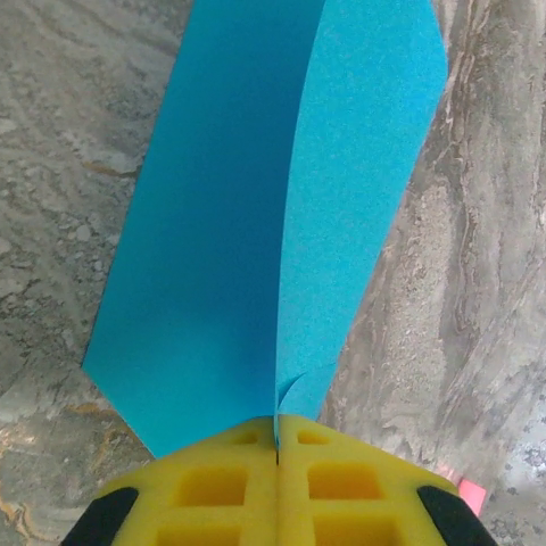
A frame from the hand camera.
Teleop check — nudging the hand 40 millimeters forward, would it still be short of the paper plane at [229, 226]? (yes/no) No.
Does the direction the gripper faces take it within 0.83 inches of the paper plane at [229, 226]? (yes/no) No.
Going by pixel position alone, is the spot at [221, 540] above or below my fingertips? Below.
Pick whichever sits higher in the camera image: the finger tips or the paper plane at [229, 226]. The paper plane at [229, 226].
